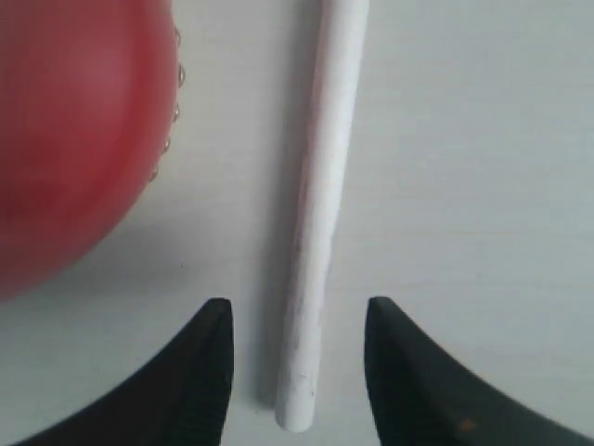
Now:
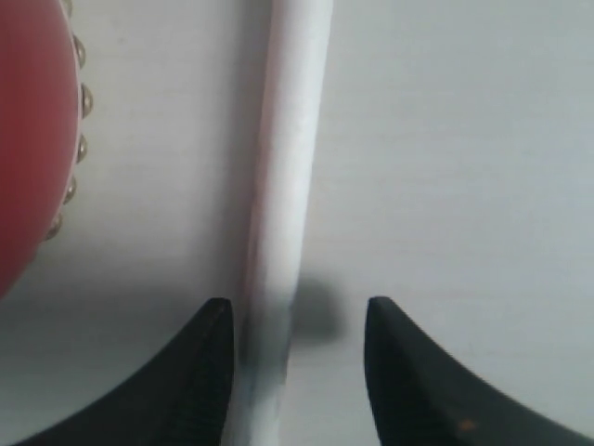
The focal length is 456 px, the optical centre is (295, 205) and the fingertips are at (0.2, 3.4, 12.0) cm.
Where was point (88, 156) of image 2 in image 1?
[180, 119]
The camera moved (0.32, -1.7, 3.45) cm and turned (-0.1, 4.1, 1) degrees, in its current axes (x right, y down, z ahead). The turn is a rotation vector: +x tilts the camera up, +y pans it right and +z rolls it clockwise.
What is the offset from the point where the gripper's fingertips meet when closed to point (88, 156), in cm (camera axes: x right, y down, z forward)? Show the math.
Match in image 1: (180, 119)
Lens distortion: small
Without the rotation = (180, 119) rotated by (0.1, -4.1, -1) degrees = (143, 119)
Shift in x = 143 − 88 = 55 px
Pixels from centre = 143 − 295 = -152 px
Depth = (focal length × move right − pixels from centre × move ahead) / shift = (456 × 0.32 − (-152) × 3.45) / 55 = (145.92 − (-524.4)) / 55 = 670.32 / 55 = 12.2 cm
Right of the camera = (x − centre x) × depth / focal length = (88 − 295) × 12.2 / 456 = -5.5 cm
Down from the camera = (y − centre y) × depth / focal length = (156 − 205) × 12.2 / 456 = -1.3 cm
From the fingertips = (right, down, depth) − fingertips = (-5.5, -1.3, 12.2) − (0.2, 3.4, 12.0) = (-5.7, -4.7, 0.2) cm
Between the fingers? no
